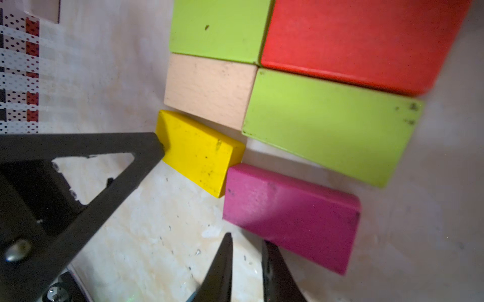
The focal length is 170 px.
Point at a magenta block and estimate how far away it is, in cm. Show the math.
Position in the image: (301, 215)
Edges: (225, 199), (354, 237)
Apparent span = √((354 - 225)² + (237 - 199)²) = 134 px
Real span ≈ 5.9 cm
Distance = focal length · real span / apparent span = 170 · 5.9 / 134 = 7.5 cm
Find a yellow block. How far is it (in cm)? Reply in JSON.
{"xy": [202, 152], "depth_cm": 9.6}
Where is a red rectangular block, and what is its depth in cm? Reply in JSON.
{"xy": [379, 44], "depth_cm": 5.6}
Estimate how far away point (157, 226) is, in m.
0.146
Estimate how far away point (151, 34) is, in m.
0.129
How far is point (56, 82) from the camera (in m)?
0.221
